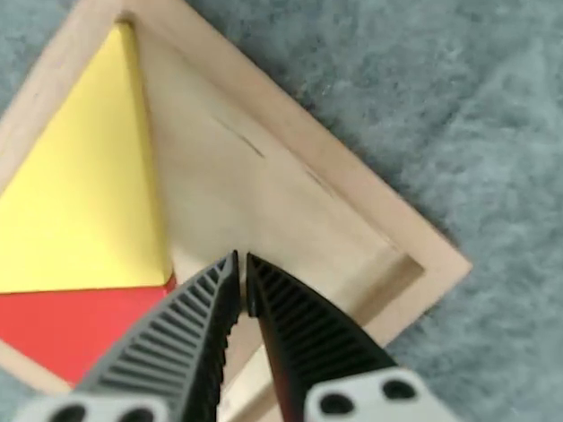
more remote of the spot at pixel (241, 290) and the spot at pixel (208, 16) ... the spot at pixel (241, 290)
measured depth of the yellow triangle located at (78, 193) ... 10.6 centimetres
sensor-to-spot at pixel (426, 107) distance ... 10.3 centimetres
camera range to the spot at pixel (263, 202) ... 11.1 centimetres
real distance the yellow triangle located at (78, 193) to the spot at pixel (212, 209) ... 3.5 centimetres
distance between the spot at pixel (263, 202) and the spot at pixel (241, 290) ... 2.8 centimetres
distance camera to the spot at pixel (524, 105) ... 10.2 centimetres
the spot at pixel (208, 16) to the spot at pixel (524, 105) dist ... 8.0 centimetres
